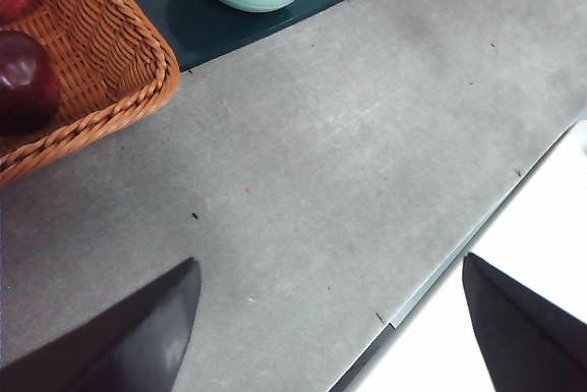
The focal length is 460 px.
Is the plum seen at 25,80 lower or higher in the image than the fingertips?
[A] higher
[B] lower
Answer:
A
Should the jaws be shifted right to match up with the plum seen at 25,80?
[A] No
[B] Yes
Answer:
A
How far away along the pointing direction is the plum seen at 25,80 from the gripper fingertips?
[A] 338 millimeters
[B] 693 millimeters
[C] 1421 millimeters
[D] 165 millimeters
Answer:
D
